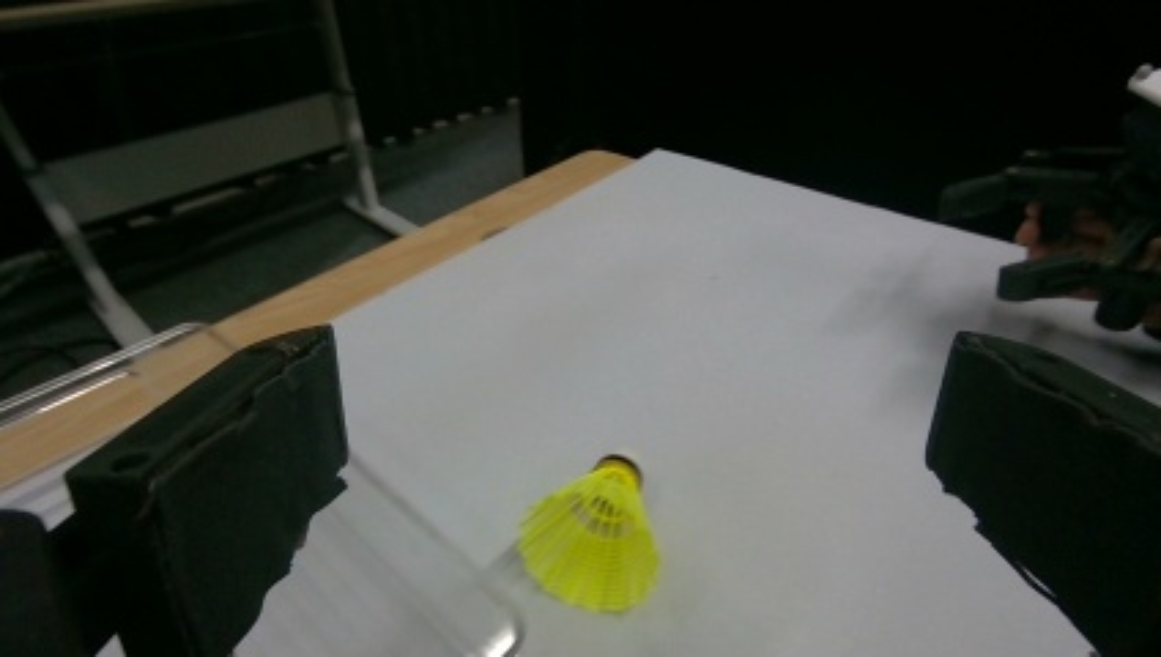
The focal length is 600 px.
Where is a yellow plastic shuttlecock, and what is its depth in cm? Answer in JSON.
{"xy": [587, 546], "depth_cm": 29.0}
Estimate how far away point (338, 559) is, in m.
0.29
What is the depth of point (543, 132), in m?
1.48
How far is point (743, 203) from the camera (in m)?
0.60
